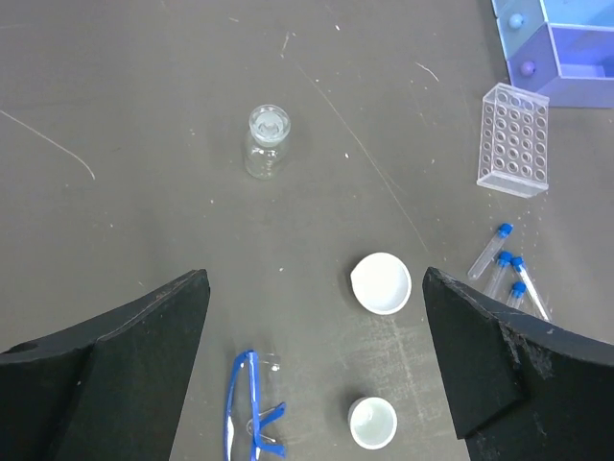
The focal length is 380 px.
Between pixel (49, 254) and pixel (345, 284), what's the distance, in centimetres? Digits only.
30.8
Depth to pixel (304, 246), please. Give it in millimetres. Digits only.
421
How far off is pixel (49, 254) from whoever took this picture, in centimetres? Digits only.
37.3
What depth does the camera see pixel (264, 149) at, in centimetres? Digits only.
37.7
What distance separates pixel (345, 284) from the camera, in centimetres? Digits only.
41.8
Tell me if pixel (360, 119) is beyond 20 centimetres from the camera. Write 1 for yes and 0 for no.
1
